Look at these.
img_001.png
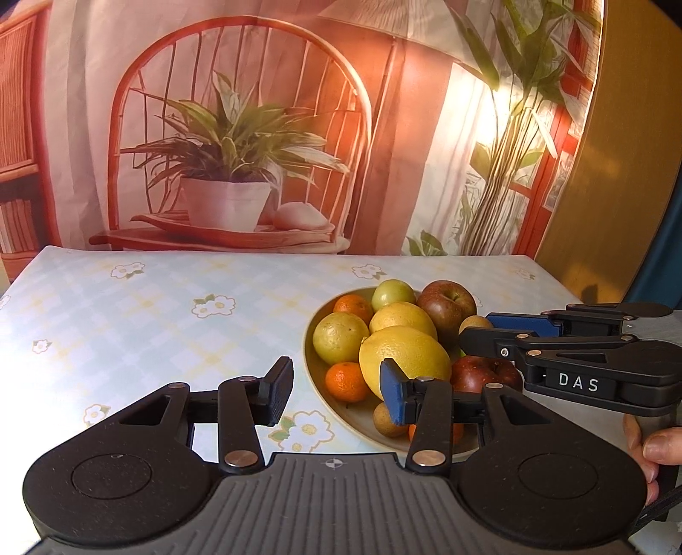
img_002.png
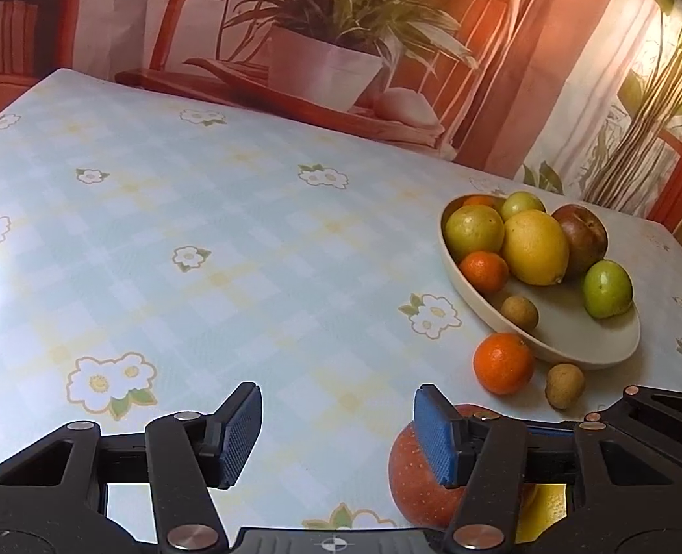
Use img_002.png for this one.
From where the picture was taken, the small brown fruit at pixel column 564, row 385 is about 0.280 m away.
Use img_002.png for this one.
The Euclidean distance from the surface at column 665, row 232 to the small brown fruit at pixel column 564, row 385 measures 0.526 m.
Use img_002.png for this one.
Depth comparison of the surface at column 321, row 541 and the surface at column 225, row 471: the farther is the surface at column 225, row 471.
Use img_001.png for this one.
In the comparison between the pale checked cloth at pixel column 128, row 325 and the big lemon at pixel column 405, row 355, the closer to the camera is the big lemon.
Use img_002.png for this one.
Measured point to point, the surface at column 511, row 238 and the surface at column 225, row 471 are 0.311 m apart.
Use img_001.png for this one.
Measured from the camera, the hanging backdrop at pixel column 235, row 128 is 0.398 m away.
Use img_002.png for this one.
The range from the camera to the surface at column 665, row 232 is 0.634 m.
